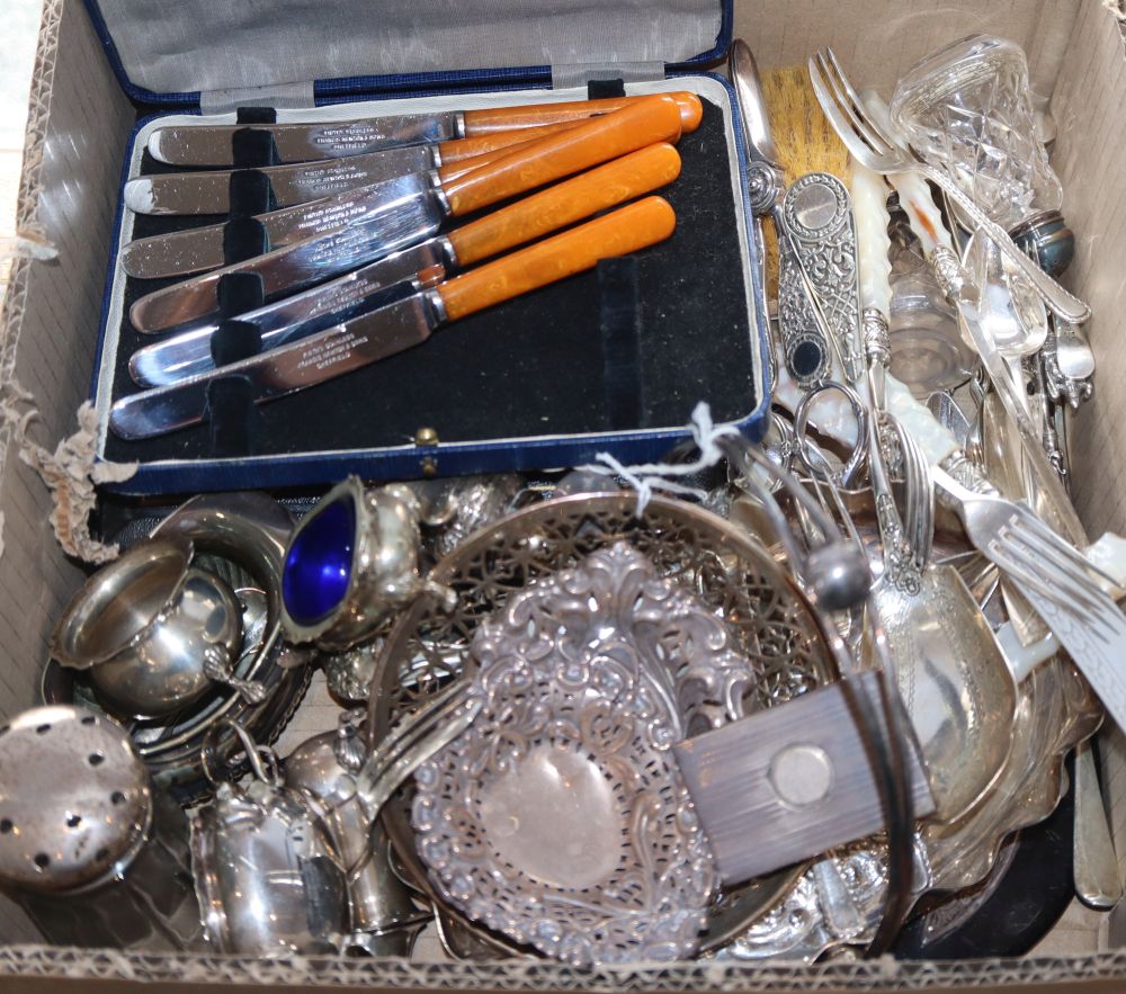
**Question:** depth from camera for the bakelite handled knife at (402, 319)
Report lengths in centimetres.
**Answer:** 56.1 cm

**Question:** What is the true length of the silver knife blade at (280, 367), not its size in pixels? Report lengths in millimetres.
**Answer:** 96 mm

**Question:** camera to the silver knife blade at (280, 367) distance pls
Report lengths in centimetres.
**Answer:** 56.0 cm

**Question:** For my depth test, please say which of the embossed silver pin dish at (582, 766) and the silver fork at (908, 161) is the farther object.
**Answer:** The silver fork

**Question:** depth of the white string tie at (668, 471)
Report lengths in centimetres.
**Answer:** 52.3 cm

